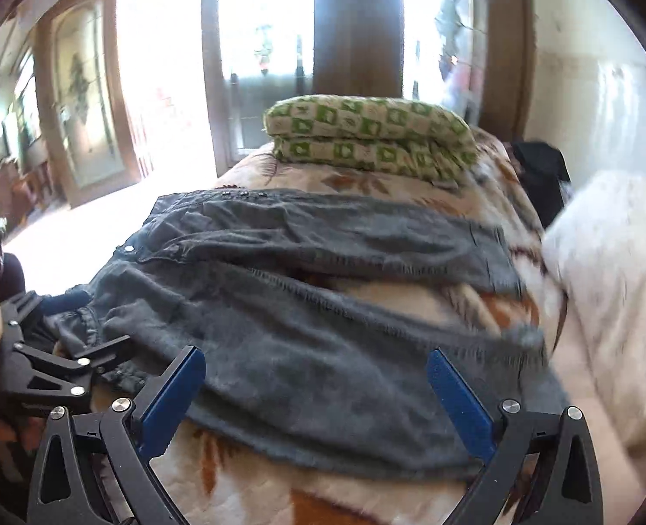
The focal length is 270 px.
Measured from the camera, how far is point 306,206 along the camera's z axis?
0.398 m

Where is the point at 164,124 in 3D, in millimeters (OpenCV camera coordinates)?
(-1184, -1061, 1545)

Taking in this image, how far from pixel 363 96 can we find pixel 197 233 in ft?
3.514

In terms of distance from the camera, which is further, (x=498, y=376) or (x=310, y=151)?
(x=310, y=151)

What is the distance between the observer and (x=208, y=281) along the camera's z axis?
0.943 feet

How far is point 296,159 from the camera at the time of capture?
1.906 ft

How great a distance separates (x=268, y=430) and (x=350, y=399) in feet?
0.239

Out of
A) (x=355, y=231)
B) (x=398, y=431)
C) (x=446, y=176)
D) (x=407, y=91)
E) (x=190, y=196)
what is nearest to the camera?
(x=398, y=431)

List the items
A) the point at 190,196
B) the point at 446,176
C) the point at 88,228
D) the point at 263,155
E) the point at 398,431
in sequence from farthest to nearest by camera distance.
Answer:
the point at 88,228 > the point at 263,155 > the point at 446,176 > the point at 190,196 > the point at 398,431

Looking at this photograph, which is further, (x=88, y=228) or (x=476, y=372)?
(x=88, y=228)

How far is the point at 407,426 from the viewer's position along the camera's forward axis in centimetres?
17.9

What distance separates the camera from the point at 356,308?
0.266 metres

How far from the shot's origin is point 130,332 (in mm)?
210

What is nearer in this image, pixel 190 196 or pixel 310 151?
pixel 190 196

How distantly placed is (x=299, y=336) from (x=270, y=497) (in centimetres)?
15.2

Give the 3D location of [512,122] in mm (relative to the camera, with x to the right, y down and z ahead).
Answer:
(871, -647, 862)

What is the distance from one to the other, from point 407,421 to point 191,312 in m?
0.236

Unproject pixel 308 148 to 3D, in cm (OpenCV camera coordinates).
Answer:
(-3.0, -25.3, 55.0)

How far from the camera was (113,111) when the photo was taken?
126.0cm

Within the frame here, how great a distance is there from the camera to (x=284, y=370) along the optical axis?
0.693 feet

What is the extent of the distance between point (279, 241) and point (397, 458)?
28.3 centimetres

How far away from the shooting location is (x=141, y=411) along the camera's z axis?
59mm

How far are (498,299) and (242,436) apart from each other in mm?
342
